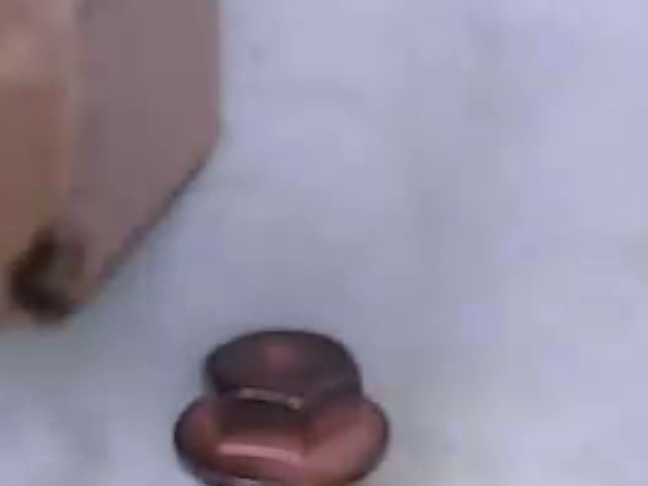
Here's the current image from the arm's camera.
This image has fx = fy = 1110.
1. Please report the distance between the lens and point column 609, row 455. Report lengths in centimeters. Answer in a sentence.
Along the camera's viewing axis, point column 609, row 455 is 12.7 centimetres out.
2. How far into the scene is the copper bolt near column 283, row 430, counting from the camera, in centimeters? Answer in a sentence.
The copper bolt near column 283, row 430 lies at roughly 10.4 centimetres from the camera.
3. Could you estimate how far point column 298, row 470 is from the camera, in centimeters? Answer in a sentence.
As far as I can tell, point column 298, row 470 is 10.4 centimetres from the camera.
